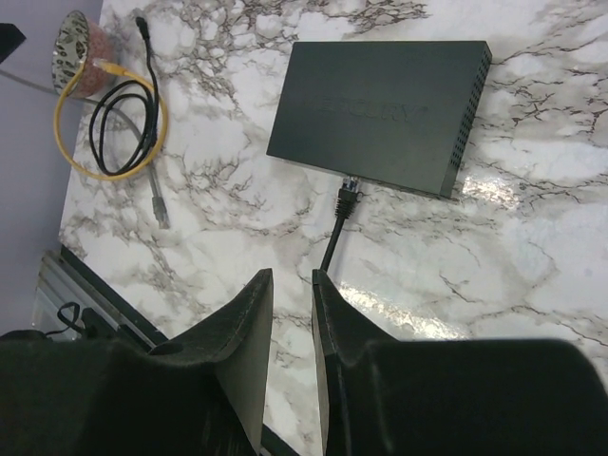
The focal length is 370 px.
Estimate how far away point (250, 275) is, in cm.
36.9
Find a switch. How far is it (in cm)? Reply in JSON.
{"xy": [380, 114], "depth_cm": 26.7}
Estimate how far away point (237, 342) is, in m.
0.083
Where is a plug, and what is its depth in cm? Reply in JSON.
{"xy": [347, 197], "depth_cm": 29.1}
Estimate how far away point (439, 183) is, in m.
0.241
